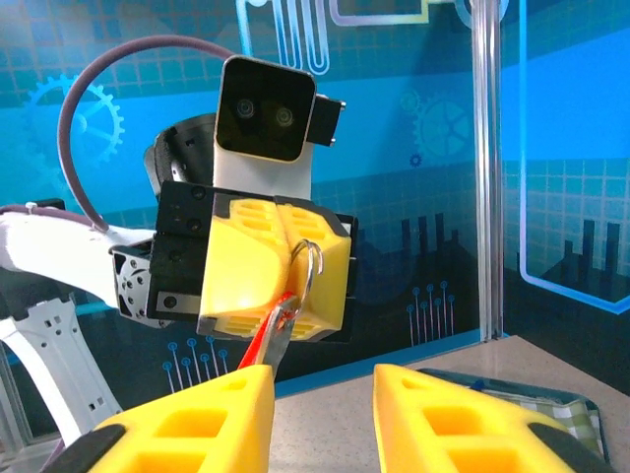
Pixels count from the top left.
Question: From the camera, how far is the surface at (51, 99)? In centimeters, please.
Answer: 63.3 cm

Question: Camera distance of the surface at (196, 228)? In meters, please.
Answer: 0.177 m

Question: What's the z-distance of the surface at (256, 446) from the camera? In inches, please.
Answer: 2.9 in

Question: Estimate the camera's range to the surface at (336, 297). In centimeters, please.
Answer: 12.8 cm

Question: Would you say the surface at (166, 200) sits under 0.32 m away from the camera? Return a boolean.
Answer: true

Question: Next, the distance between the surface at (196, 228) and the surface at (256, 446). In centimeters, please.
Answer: 12.1 cm

